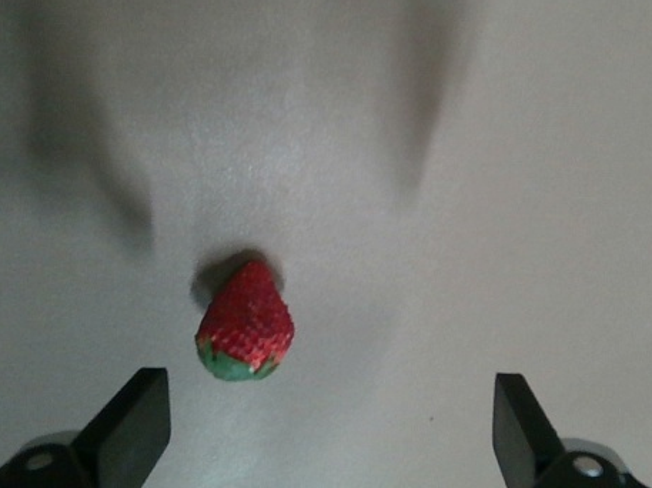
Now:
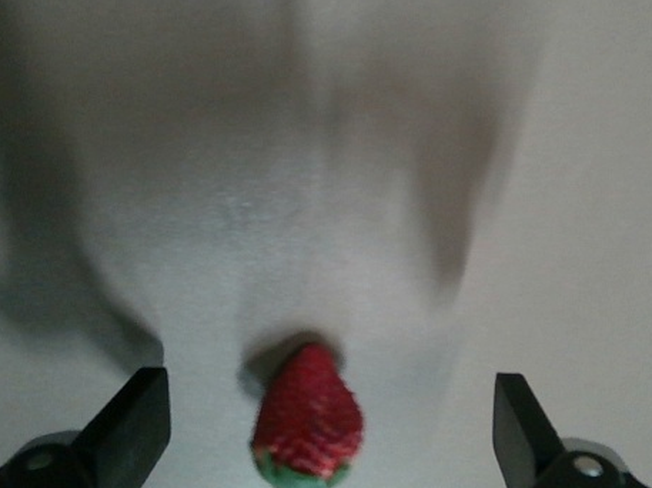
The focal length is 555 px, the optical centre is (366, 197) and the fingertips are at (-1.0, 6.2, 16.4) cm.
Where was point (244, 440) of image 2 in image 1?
[192, 337]
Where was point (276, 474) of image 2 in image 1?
[214, 359]
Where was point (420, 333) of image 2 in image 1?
[365, 273]
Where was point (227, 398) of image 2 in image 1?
[182, 304]
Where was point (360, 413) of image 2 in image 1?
[290, 322]
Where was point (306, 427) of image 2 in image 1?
[242, 322]
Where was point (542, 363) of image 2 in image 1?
[477, 319]
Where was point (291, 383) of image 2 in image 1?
[234, 288]
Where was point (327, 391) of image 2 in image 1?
[262, 297]
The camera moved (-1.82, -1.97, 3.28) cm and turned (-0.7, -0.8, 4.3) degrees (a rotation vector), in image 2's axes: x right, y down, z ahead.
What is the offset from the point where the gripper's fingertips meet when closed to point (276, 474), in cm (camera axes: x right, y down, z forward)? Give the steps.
Match in image 1: (214, 359)
Lens distortion: small
With the camera's turn undone = (214, 359) rotated by (0.7, 0.8, -4.3) degrees = (235, 362)
Shift in y = 362 - 474 = -112 px
Pixels from centre = 362 - 197 = 165 px
Depth = (focal length * move down - pixels from centre * move ahead) / shift = (555 * (-1.97) - 165 * 3.28) / (-112) = (-1093.35 - 541.2) / (-112) = -1634.55 / (-112) = 14.6 cm
Right of the camera = (x - centre x) * depth / focal length = (276 - 366) * 14.6 / 555 = -2.4 cm
Down from the camera = (y - centre y) * depth / focal length = (474 - 197) * 14.6 / 555 = 7.3 cm
Offset = (right, down, depth) - fingertips = (-2.4, 7.3, 14.6) - (-1.0, 6.2, 16.4) = (-1.4, 1.1, -1.8) cm
Would the fingertips close on that exact spot? yes
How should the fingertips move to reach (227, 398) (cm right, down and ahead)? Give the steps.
Match in image 1: (182, 304)
Lens distortion: small
With the camera's turn undone = (182, 304) rotated by (0.7, 0.8, -4.3) degrees = (199, 310)
Shift in y = 310 - 398 = -88 px
Pixels from centre = 310 - 197 = 113 px
Depth = (focal length * move down - pixels from centre * move ahead) / shift = (555 * (-1.97) - 113 * 3.28) / (-88) = (-1093.35 - 370.64) / (-88) = -1463.99 / (-88) = 16.6 cm
Right of the camera = (x - centre x) * depth / focal length = (227 - 366) * 16.6 / 555 = -4.2 cm
Down from the camera = (y - centre y) * depth / focal length = (398 - 197) * 16.6 / 555 = 6.0 cm
Offset = (right, down, depth) - fingertips = (-4.2, 6.0, 16.6) - (-1.0, 6.2, 16.4) = (-3.2, -0.2, 0.2) cm
Would the fingertips close on that exact spot? maybe
